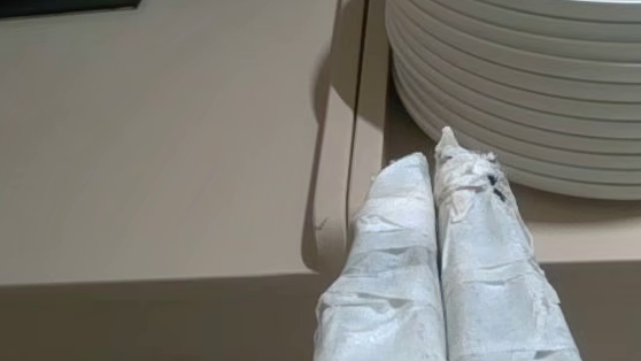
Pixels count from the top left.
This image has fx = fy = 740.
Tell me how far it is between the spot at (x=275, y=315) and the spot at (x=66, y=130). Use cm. 18.9
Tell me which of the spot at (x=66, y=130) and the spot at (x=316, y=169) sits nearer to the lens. spot at (x=316, y=169)
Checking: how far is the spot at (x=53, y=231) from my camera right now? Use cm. 38.5
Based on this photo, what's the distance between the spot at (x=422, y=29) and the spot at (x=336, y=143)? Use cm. 6.9
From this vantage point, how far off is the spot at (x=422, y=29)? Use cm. 34.0
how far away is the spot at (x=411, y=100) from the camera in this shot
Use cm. 38.5
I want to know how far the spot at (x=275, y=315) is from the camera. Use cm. 35.5
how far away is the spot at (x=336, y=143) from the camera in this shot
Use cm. 36.4
